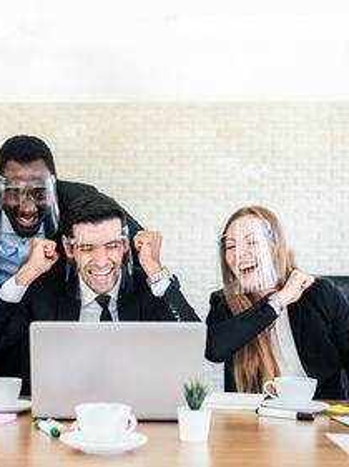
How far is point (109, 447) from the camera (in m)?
1.579
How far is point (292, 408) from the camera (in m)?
2.139
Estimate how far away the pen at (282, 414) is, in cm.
204.1
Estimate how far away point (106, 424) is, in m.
1.614
